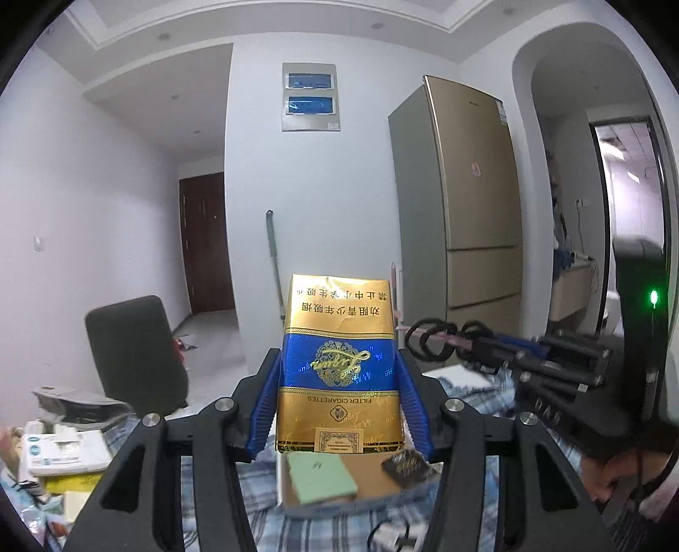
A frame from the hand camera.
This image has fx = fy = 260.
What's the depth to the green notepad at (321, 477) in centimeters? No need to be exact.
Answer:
26 cm or so.
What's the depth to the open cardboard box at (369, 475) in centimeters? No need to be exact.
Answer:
28 cm or so.
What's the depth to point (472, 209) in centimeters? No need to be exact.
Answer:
99 cm or so.
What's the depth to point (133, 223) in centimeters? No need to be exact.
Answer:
203 cm or so.
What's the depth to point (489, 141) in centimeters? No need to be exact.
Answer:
95 cm or so.
